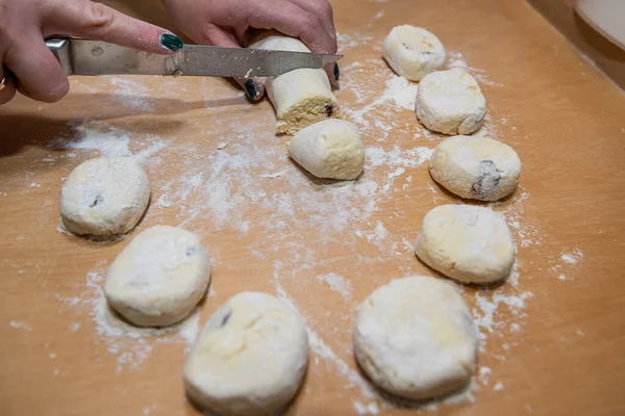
[request] From this photo, how wide is the dough roll? Tell me briefly.
[reply] Maybe 0.037 metres.
[request] How about the round dough piece @ (x=416, y=338), does it exceed 0.03 metres across?
[reply] yep
[request] Pick the nearer of the round dough piece @ (x=416, y=338) and the dough roll. Tell me briefly.
[reply] Looks like the round dough piece.
[request] Where along the depth axis is the knife @ (x=181, y=60), counting from the camera? Tell me briefly.
[reply] Close to 0.425 metres.
